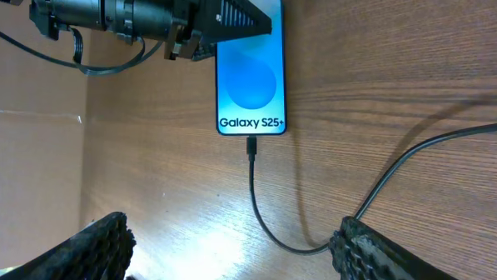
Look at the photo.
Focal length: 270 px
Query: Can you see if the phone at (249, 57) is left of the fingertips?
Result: No.
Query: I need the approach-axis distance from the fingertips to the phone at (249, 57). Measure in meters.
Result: 0.22
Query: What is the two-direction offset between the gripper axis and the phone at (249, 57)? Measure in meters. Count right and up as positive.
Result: (0.01, 0.02)
